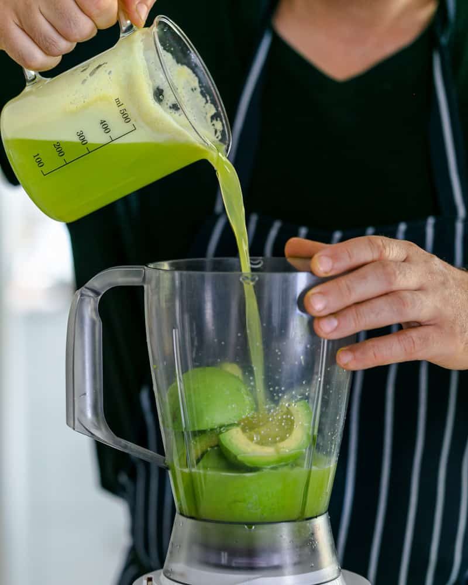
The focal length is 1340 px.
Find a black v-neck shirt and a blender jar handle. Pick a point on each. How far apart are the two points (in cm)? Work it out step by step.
Black v-neck shirt: at (346, 141), depth: about 121.3 cm
Blender jar handle: at (92, 361), depth: about 89.8 cm
Difference in the image plane: about 26.8 cm
Depth difference = 121.3 - 89.8 = 31.5 cm
Distance = sqrt(difference in the image plane^2 + depth difference^2) = sqrt(26.8^2 + 31.5^2) = 41.4 cm
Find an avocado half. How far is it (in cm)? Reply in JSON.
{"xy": [272, 451], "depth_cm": 86.3}
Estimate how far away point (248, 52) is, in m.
1.23
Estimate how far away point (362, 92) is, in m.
1.21
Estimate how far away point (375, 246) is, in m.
0.88
